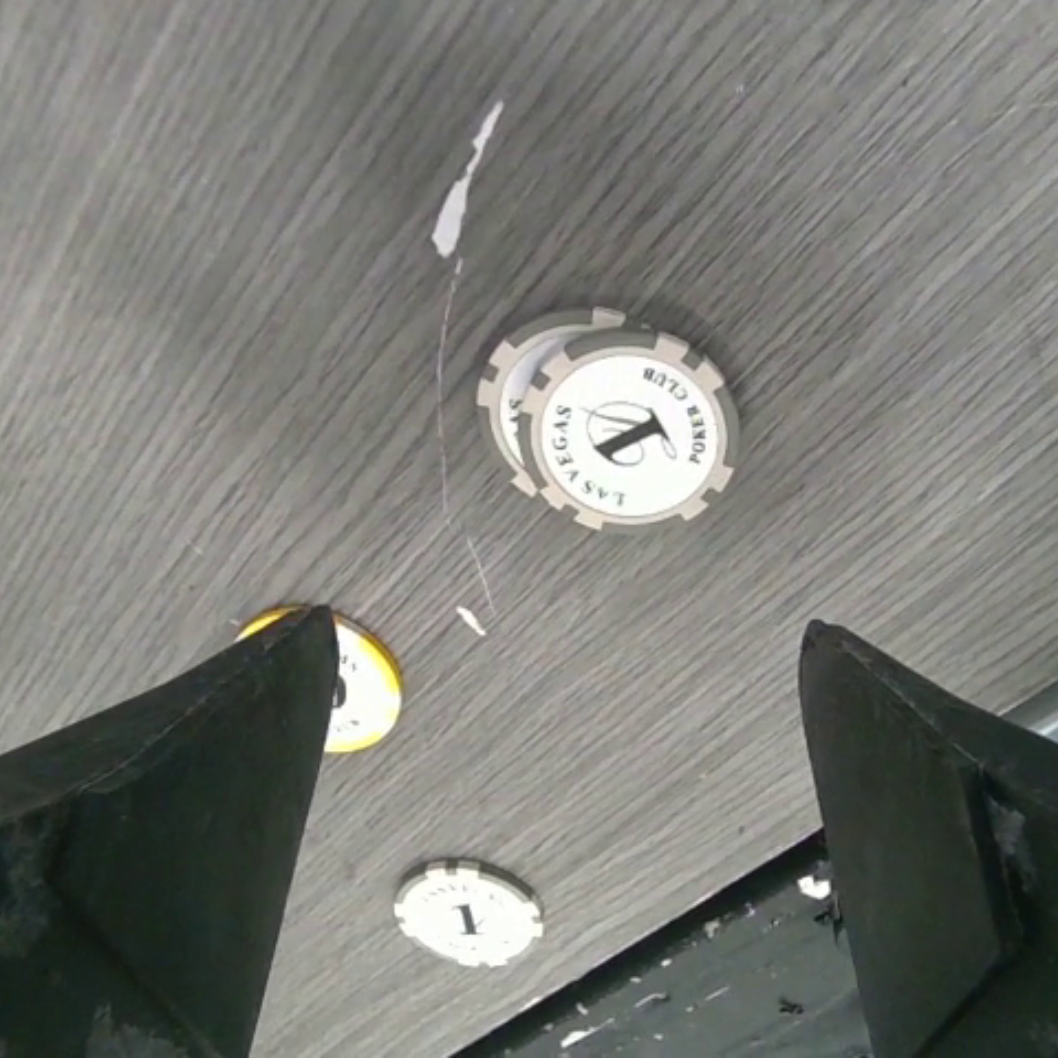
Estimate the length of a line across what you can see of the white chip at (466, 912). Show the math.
Real size: about 3.8 cm
Endpoints: (402, 888), (536, 938)
Apparent size = sqrt((536 - 402)^2 + (938 - 888)^2) = 143 px
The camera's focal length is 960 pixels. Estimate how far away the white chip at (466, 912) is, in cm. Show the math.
Depth = focal length * real size / apparent size = 960 * 3.8 / 143 = 25.5 cm
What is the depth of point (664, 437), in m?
0.170
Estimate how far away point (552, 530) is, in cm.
19.0
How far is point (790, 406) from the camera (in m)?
0.171
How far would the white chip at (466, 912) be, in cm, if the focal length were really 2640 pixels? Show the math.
Depth = focal length * real size / apparent size = 2640 * 3.8 / 143 = 70.2 cm
